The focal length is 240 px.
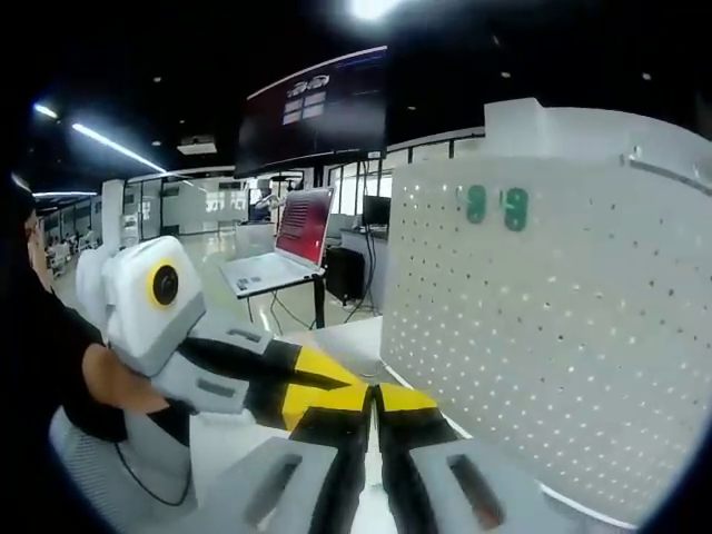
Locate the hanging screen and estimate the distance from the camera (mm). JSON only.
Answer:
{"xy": [317, 106], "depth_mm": 526}

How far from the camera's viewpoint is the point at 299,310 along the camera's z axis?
2.422 m

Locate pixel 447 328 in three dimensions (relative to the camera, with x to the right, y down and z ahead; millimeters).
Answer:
(104, 74, 296)

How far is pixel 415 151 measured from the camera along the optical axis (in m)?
4.205

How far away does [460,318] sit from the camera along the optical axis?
0.278 m

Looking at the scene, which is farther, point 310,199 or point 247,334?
point 310,199

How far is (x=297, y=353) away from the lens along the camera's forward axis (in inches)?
5.37

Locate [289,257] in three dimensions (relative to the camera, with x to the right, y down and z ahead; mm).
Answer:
(-276, -53, 778)

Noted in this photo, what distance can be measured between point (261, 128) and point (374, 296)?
7.010 ft

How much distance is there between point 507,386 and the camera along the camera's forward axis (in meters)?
0.216

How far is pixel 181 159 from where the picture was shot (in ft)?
13.025

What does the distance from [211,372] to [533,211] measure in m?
0.283

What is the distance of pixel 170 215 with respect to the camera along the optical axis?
162.39 inches

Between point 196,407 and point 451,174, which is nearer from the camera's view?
point 196,407

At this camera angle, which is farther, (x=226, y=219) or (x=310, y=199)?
(x=226, y=219)

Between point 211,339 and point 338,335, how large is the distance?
1.454 feet

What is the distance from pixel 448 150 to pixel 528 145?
1.880 meters

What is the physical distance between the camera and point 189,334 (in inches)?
4.56
